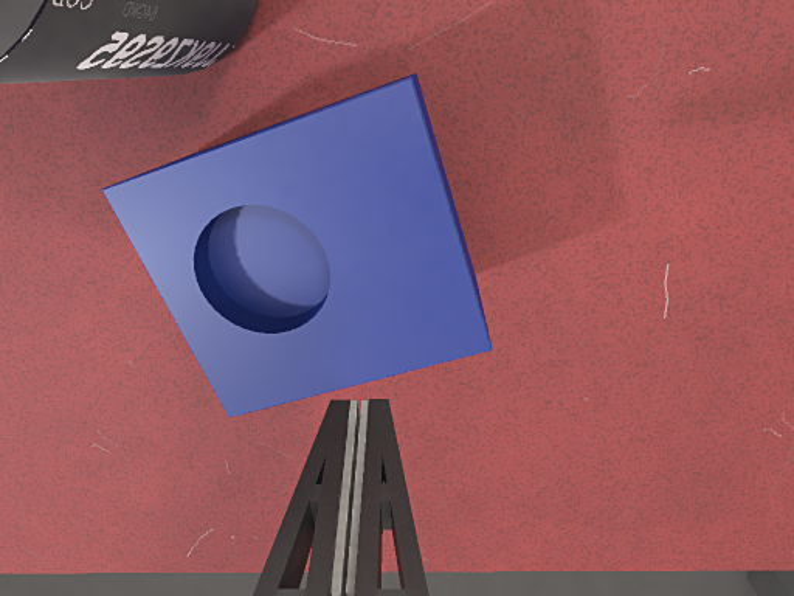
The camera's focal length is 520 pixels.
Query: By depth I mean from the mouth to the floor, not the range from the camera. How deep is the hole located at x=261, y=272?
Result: 0.01 metres
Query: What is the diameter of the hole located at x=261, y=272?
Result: 0.04 metres
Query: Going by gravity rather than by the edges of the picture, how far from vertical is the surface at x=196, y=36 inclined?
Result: 0°
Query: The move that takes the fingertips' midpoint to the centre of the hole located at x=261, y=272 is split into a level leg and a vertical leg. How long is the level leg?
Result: 0.04 metres
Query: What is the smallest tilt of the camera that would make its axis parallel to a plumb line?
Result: 24°
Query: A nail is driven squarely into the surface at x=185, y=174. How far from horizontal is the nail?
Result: 90°
